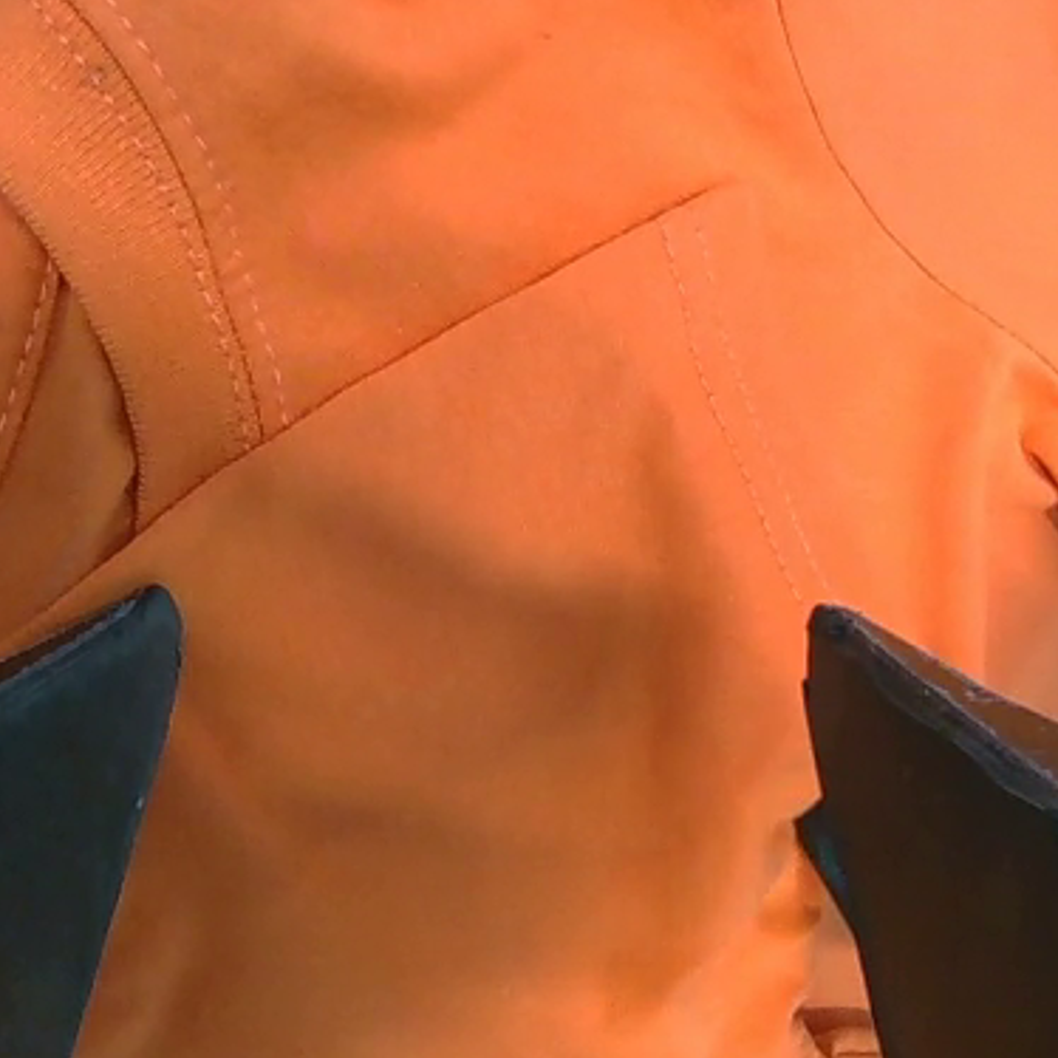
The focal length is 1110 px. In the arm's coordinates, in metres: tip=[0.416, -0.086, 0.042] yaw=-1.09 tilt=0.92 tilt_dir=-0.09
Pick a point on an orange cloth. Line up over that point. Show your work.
Orange cloth: pixel (510, 253)
Where the gripper would land: (395, 589)
Offset right in the image ≈ 0.022 m
Offset up in the image ≈ 0.052 m
Image right, in the arm's axes = (cos(yaw), sin(yaw)) = (cos(-1.09), sin(-1.09)) = (0.462, -0.887)
Image up, in the arm's axes = (-sin(yaw), cos(yaw)) = (0.887, 0.462)
Move = offset right · image right + offset up · image up = 0.022 · (0.462, -0.887) + 0.052 · (0.887, 0.462) = (0.056, 0.005) m
Target = tip + move = (0.416, -0.086) + (0.056, 0.005) = (0.472, -0.081) m
Distance to move = √(0.056² + 0.005²) = 0.056 m
Already lined up (within 0.02 m)? 0.056 ≥ 0.02, so no
